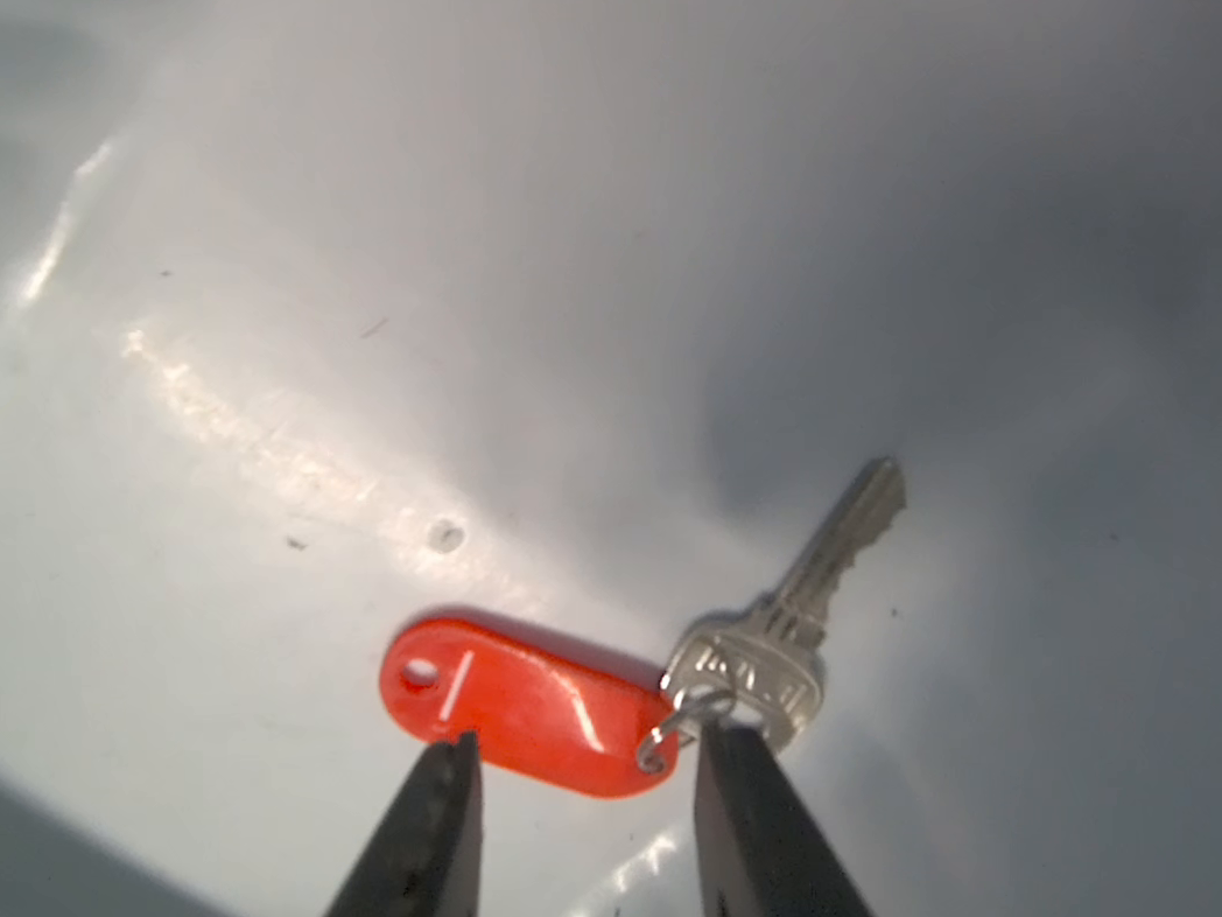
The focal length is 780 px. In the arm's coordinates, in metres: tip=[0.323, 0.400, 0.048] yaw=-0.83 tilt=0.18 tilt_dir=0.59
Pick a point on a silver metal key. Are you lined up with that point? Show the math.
Silver metal key: pixel (773, 660)
Spot straight below the gripper: (601, 649)
Error right in the picture ≈ 0.026 m
Error up in the picture ≈ -0.001 m
Picture right, in the arm's axes = (cos(yaw), sin(yaw)) = (cos(-0.83), sin(-0.83)) = (0.675, -0.738)
Picture up, in the arm's axes = (-sin(yaw), cos(yaw)) = (0.738, 0.675)
Move = error right * picture right + error up * picture up = 0.026 * (0.675, -0.738) + (-0.001) * (0.738, 0.675) = (0.017, -0.020) m
Goal = tip + move = (0.323, 0.400) + (0.017, -0.020) = (0.340, 0.380) m
Length of the move = sqrt(0.017^2 + (-0.020)^2) = 0.026 m
Lined up (within 0.02 m)? 0.026 >= 0.02, so no
